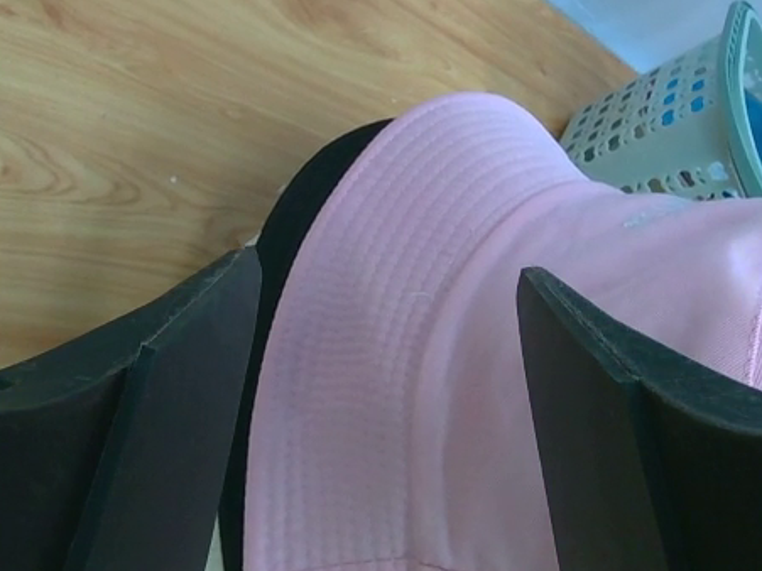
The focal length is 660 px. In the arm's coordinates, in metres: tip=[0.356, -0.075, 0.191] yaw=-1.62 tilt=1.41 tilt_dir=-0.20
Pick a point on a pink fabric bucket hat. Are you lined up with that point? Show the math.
Pink fabric bucket hat: at (397, 472)
Going straight down, the gripper lands at: (88, 381)
Gap right in the picture ≈ 0.043 m
Gap up in the picture ≈ -0.037 m
Picture right, in the arm's axes = (cos(yaw), sin(yaw)) = (cos(-1.62), sin(-1.62)) = (-0.049, -0.999)
Picture up, in the arm's axes = (-sin(yaw), cos(yaw)) = (0.999, -0.049)
Move = gap right × picture right + gap up × picture up = 0.043 × (-0.049, -0.999) + (-0.037) × (0.999, -0.049) = (-0.039, -0.041) m
Goal = tip + move = (0.356, -0.075) + (-0.039, -0.041) = (0.317, -0.116) m
Distance to move = √((-0.039)² + (-0.041)²) = 0.057 m
Lined up (within 0.02 m)? 0.057 ≥ 0.02, so no
